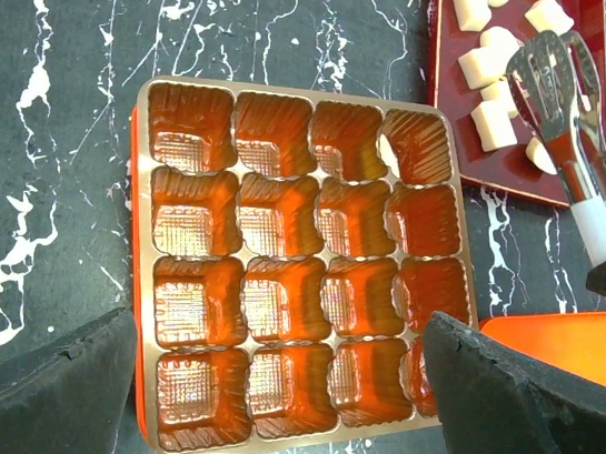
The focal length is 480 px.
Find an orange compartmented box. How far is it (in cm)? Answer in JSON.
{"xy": [303, 261], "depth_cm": 25.4}
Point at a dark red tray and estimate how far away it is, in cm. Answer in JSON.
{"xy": [502, 169], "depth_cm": 37.0}
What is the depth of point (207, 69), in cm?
30.8
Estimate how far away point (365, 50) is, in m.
0.35
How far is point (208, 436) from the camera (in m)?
0.22
